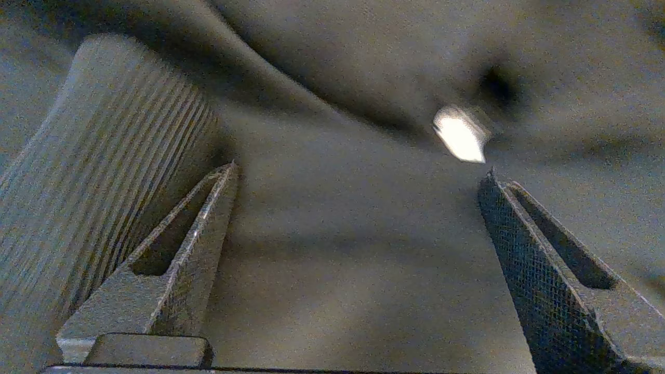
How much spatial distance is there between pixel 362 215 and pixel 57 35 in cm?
12.7

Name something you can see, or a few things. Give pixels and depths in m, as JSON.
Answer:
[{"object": "ribbed cuff", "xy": [104, 156], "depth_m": 0.105}]

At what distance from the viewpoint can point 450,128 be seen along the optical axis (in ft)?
0.493

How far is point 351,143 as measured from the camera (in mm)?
145

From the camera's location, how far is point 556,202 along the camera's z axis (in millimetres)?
160

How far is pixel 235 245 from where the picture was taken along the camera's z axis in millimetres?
131

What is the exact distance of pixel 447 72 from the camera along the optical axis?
135 mm

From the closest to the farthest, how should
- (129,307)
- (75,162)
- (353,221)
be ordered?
(129,307), (75,162), (353,221)

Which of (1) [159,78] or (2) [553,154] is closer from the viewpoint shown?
(1) [159,78]

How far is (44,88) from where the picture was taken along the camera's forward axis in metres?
0.118

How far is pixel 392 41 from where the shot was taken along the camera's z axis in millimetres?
125

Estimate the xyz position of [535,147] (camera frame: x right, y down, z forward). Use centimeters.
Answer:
(9.5, -2.1, 15.8)

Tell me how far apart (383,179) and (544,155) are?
8.1 cm

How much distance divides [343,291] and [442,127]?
8.3 cm

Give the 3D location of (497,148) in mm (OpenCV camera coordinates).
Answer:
(76, -20, 157)

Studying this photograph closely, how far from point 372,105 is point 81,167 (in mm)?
103

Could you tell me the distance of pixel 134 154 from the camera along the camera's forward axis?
11.0 centimetres

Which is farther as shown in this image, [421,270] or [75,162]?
[421,270]
